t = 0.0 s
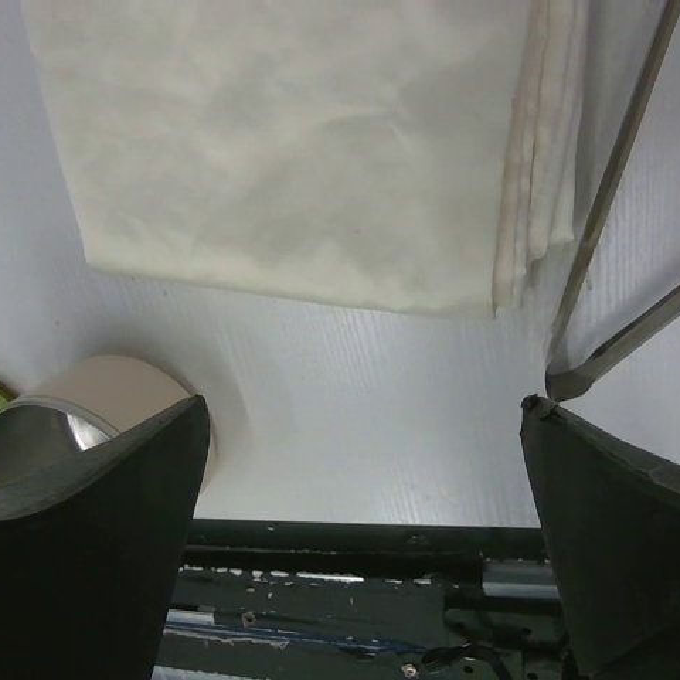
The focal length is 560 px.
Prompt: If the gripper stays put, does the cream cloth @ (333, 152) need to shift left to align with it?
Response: No

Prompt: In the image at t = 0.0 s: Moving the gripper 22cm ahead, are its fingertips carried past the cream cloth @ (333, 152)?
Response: Yes

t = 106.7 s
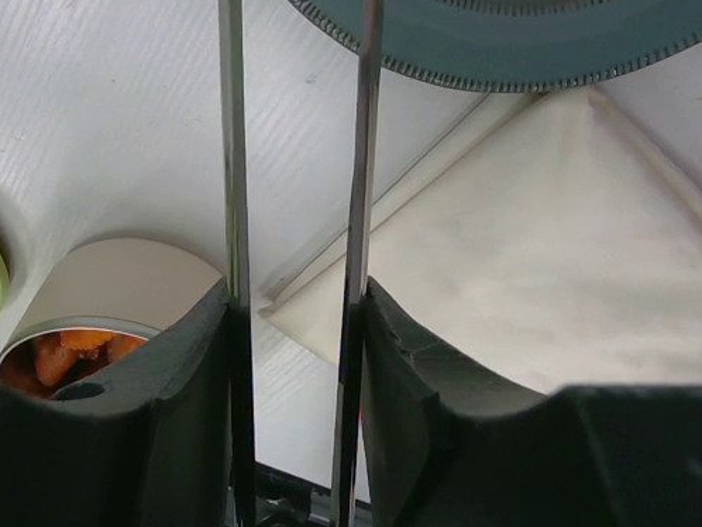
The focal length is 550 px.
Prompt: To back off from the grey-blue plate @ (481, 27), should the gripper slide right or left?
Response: Left

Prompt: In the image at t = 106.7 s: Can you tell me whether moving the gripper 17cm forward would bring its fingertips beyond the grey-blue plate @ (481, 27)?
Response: Yes

